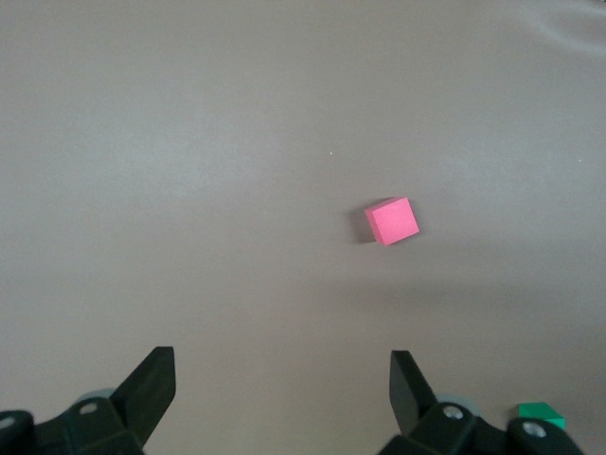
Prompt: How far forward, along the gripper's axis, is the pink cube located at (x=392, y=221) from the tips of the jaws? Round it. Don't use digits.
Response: forty-two centimetres

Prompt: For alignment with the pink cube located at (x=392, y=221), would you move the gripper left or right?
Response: right

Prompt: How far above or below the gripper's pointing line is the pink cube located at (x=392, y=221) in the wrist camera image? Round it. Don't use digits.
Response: four centimetres up

